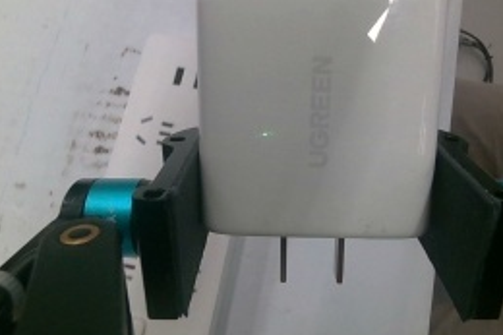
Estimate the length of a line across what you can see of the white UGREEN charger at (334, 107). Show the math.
Real span ≈ 5.2 cm
Edges: (200, 107), (436, 107)
Apparent span = 436 - 200 = 236 px
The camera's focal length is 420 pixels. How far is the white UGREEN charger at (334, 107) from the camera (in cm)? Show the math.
Depth = focal length × real span / apparent span = 420 × 5.2 / 236 = 9.3 cm
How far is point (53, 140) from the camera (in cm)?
29.5
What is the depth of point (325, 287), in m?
0.26
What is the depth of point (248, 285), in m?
0.27
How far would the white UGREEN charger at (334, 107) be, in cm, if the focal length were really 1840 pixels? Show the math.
Depth = focal length × real span / apparent span = 1840 × 5.2 / 236 = 40.5 cm
